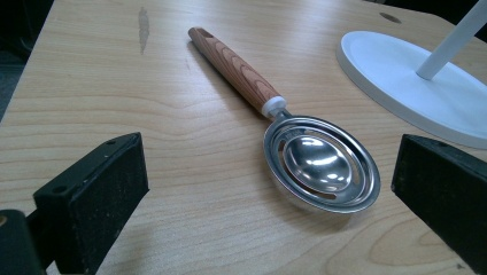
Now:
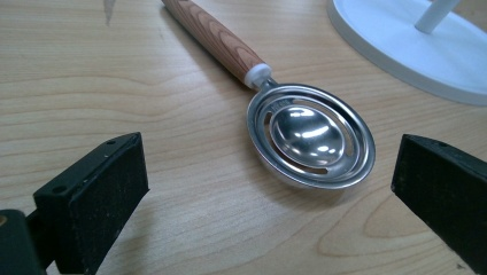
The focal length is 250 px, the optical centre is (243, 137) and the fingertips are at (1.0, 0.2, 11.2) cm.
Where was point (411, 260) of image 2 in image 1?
out of view
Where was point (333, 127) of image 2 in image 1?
[341, 158]
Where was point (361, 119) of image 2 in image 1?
[367, 152]
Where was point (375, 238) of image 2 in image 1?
[380, 265]
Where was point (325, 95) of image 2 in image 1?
[334, 128]
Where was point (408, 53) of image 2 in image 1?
[410, 96]
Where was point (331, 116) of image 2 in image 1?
[339, 147]
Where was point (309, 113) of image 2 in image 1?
[319, 144]
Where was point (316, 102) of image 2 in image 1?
[326, 134]
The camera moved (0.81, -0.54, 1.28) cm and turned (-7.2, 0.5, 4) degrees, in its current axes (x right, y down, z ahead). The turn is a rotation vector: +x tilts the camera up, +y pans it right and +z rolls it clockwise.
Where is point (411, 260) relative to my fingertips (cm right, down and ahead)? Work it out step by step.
Same point in image 1: out of view, so can't triangulate
Estimated depth ≈ 11.8 cm
Right of the camera = (x - centre x) · depth / focal length = (411 - 243) · 11.8 / 250 = 7.9 cm
Down from the camera = (y - centre y) · depth / focal length = (260 - 137) · 11.8 / 250 = 5.8 cm
From the fingertips = (right, down, depth) - fingertips = (7.9, 5.8, 11.8) - (1.0, 0.2, 11.2) = (6.9, 5.6, 0.6) cm
Would closing now pinch that exact spot? no
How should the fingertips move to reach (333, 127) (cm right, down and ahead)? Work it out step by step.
Same point in image 1: (341, 158)
Lens distortion: small
Without the rotation = (341, 158) rotated by (7.2, -0.5, -4) degrees = (339, 120)
Disparity in y = 120 - 127 = -7 px, too small to triangulate
Estimated depth ≈ 14.5 cm
Right of the camera = (x - centre x) · depth / focal length = (333 - 243) · 14.5 / 250 = 5.2 cm
Down from the camera = (y - centre y) · depth / focal length = (127 - 137) · 14.5 / 250 = -0.6 cm
From the fingertips = (right, down, depth) - fingertips = (5.2, -0.6, 14.5) - (1.0, 0.2, 11.2) = (4.2, -0.8, 3.3) cm
Would closing now pinch that exact spot? no
